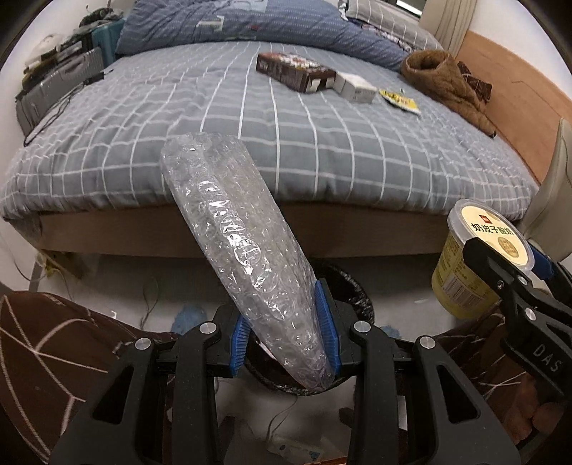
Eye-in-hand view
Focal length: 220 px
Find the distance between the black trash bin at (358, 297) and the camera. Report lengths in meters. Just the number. 0.435
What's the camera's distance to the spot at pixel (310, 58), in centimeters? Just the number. 58.6
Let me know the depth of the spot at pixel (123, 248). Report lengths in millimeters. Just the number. 391
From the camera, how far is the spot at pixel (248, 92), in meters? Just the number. 0.304
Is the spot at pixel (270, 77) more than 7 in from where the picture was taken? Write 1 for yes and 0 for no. 1
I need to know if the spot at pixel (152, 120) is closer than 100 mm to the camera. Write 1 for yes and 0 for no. 0
